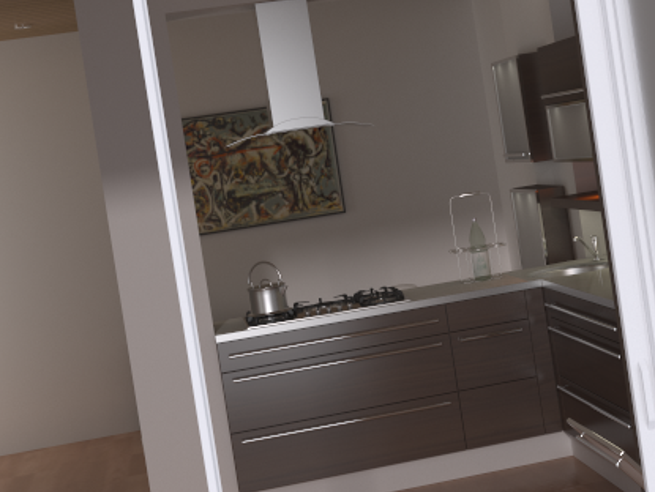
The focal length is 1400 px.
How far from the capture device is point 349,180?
382 inches

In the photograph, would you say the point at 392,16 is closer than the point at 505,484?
No

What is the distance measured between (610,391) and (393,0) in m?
4.47

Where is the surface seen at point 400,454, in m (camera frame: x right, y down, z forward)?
(0.35, 1.00, 6.77)

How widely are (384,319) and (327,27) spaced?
11.4ft

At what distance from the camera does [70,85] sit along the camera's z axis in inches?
373

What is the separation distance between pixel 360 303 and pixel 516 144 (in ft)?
5.24

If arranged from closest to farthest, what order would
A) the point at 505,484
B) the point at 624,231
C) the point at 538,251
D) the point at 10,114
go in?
the point at 624,231, the point at 505,484, the point at 538,251, the point at 10,114

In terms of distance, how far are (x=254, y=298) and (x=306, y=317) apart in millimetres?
266

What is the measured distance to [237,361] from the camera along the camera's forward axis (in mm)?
6656

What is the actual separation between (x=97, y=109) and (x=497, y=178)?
3.93 meters

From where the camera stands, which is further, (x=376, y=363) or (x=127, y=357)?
(x=127, y=357)

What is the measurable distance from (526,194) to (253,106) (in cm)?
250

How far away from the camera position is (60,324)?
31.3 feet

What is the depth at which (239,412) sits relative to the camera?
667cm

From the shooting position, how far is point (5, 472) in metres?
8.98

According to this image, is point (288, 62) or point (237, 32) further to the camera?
point (237, 32)

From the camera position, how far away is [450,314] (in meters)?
6.76

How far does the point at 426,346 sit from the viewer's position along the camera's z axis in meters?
6.72

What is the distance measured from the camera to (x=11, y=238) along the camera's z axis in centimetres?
948

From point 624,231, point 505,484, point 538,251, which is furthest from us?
point 538,251

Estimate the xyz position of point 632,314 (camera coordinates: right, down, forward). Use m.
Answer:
(0.75, 0.17, 3.43)

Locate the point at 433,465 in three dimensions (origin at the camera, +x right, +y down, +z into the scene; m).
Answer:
(0.52, 1.07, 6.87)
